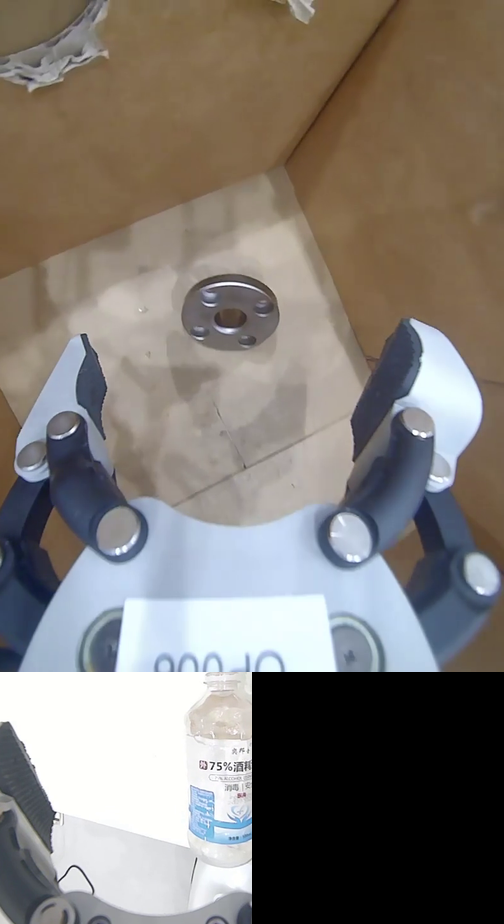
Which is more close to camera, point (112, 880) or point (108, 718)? Point (108, 718)
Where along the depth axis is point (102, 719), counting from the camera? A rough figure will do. 305 mm
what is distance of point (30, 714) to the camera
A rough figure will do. 339 mm
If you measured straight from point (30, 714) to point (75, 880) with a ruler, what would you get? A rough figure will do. 1118 mm
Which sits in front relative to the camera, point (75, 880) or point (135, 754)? Point (135, 754)
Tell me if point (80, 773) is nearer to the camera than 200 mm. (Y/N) N
